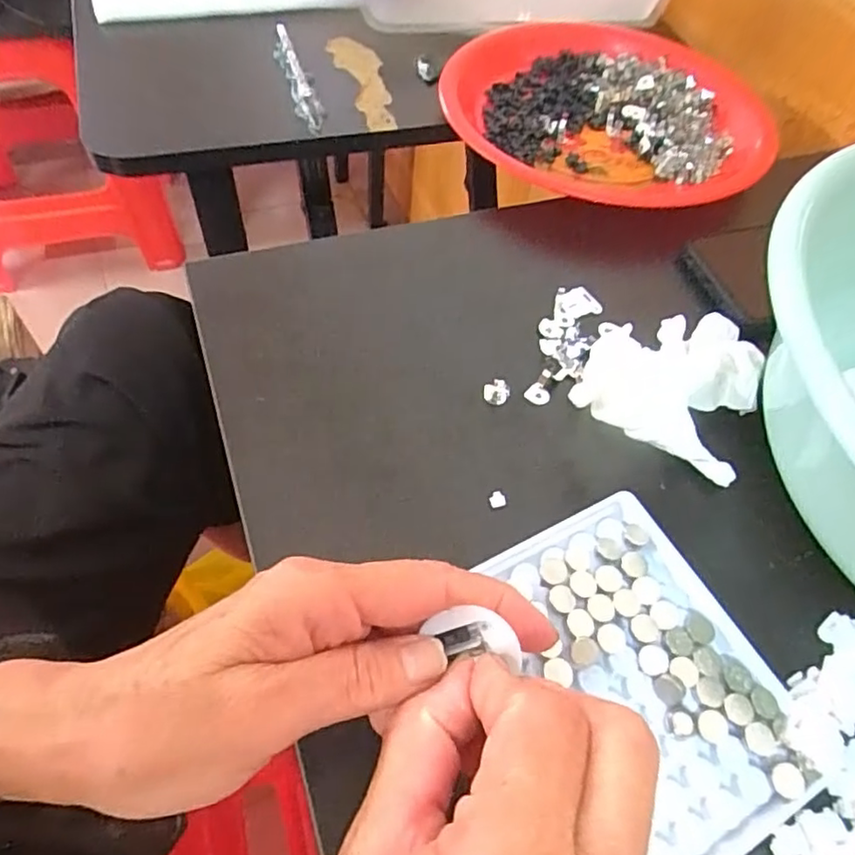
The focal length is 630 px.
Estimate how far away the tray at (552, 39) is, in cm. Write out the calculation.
Edges: (437, 85), (778, 143)
Real size ≈ 25.2 cm
Size in pixels = √((778 - 437)² + (143 - 85)²) = 346 px
Distance = focal length × real size / size in pixels = 630 × 25.2 / 346 = 45.9 cm
